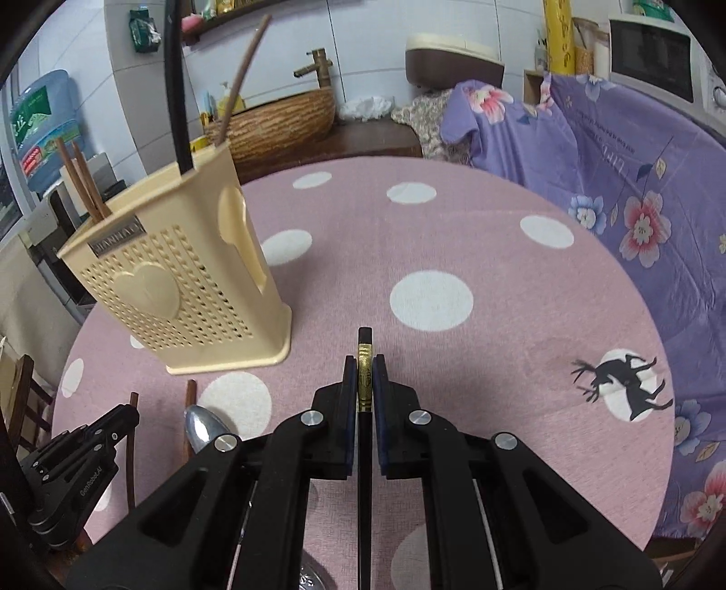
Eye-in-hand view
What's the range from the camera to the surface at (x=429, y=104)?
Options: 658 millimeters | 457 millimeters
658 millimeters
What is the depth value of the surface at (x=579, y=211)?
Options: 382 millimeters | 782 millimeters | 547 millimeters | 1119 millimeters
547 millimeters
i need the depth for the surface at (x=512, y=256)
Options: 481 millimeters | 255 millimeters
255 millimeters
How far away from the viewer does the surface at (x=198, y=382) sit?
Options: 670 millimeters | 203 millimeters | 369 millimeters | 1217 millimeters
203 millimeters
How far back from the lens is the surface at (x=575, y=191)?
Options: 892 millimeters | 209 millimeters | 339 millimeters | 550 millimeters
550 millimeters
